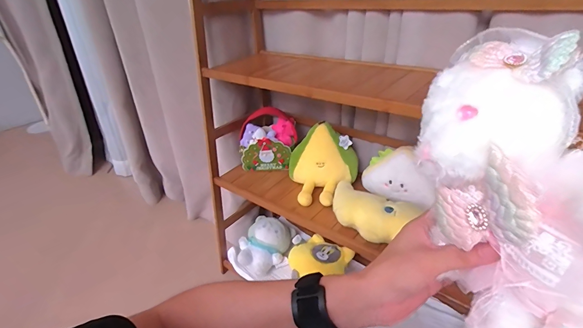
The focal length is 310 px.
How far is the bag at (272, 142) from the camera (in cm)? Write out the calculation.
Edge pixels: (268, 106), (268, 170)
Real size ≈ 20.4 cm
Size in the image = 170 - 106 = 64 px
Distance from the camera = focal length * real size / size in the image = 310 * 20.4 / 64 = 98.8 cm
